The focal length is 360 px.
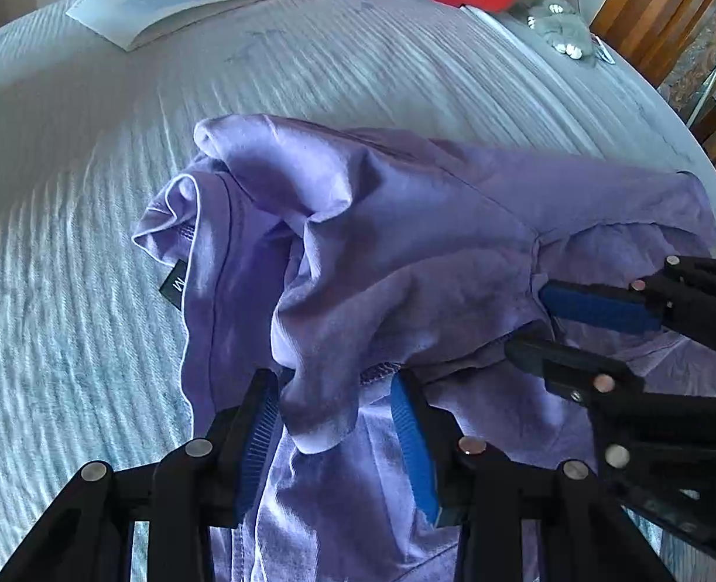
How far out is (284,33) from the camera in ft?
0.754

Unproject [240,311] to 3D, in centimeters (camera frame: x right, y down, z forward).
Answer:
(-4.2, 0.8, 12.5)

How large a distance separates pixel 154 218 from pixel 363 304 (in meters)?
0.091

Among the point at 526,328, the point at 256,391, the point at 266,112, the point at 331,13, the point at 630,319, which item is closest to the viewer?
the point at 256,391

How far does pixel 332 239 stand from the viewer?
0.125 m

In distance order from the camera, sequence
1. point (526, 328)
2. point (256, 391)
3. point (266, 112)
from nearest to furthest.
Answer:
point (256, 391) → point (526, 328) → point (266, 112)

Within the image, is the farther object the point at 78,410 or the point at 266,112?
the point at 266,112

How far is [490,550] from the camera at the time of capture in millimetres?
48

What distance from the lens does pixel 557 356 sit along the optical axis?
4.65 inches

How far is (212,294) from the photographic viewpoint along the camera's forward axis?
0.378 ft

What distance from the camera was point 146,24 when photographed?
19.2 cm

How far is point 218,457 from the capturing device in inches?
2.80

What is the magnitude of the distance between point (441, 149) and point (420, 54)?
0.148 m

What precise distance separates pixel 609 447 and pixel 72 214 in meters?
0.243

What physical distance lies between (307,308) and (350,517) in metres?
0.077

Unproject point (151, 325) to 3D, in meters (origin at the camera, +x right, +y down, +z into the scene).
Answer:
(-0.084, 0.014, 0.130)

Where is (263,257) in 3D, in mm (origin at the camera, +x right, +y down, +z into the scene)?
(-35, -12, 131)

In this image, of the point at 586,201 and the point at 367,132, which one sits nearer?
the point at 367,132

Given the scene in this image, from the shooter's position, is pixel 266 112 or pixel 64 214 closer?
pixel 64 214

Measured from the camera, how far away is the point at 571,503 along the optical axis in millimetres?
56

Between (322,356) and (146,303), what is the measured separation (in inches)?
3.27

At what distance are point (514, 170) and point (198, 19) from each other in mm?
276

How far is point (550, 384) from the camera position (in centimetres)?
11.6
